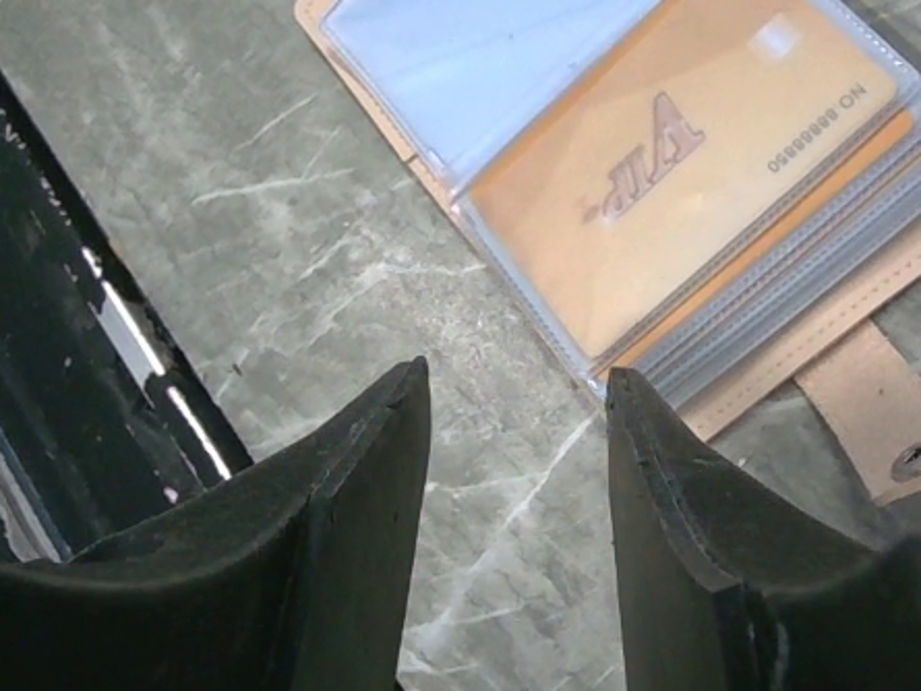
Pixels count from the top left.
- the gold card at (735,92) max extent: 0.09 meters
